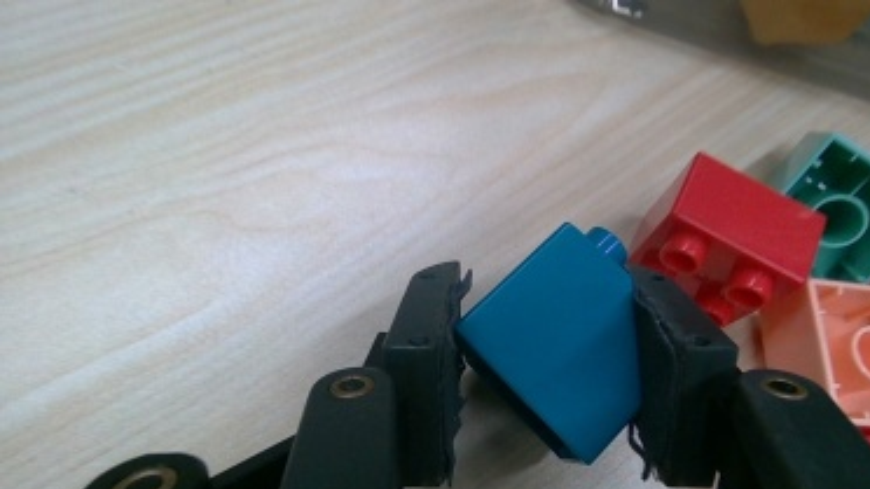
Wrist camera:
Is the blue brick at [555, 340] small enough across to fit a 0.065 metres opening?
yes
In terms of depth, which comes first from the camera: the blue brick at [555, 340] or the desk at [213, 176]?
The blue brick is closer to the camera.
